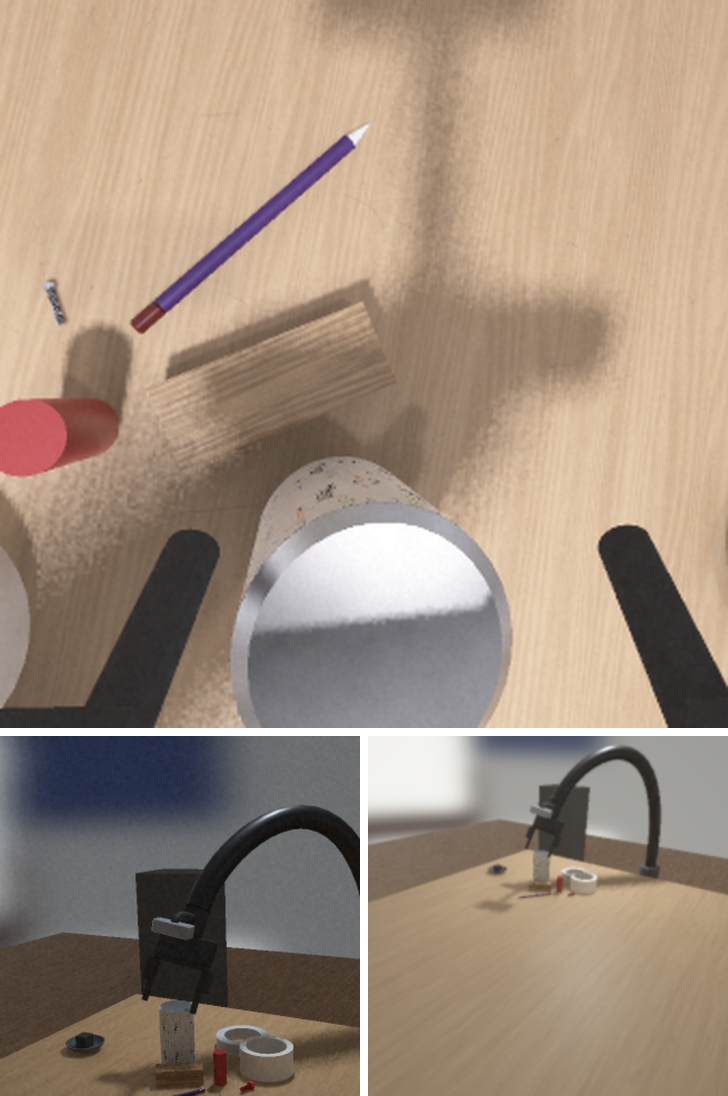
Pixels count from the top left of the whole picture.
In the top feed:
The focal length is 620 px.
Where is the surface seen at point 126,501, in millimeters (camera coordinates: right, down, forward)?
(-92, 53, 256)

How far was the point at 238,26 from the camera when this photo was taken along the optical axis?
270 mm

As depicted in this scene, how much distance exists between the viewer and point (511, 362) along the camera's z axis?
276 mm

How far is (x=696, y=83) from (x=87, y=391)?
0.317m

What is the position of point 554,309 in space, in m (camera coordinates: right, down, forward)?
(0.089, -0.026, 0.280)

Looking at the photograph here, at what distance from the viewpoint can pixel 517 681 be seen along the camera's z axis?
270 mm

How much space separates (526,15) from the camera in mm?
286

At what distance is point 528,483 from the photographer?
0.274 meters

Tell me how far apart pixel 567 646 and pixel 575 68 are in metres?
0.269

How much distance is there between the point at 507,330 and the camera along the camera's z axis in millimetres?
277

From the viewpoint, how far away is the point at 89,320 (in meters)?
0.258

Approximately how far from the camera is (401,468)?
269 millimetres
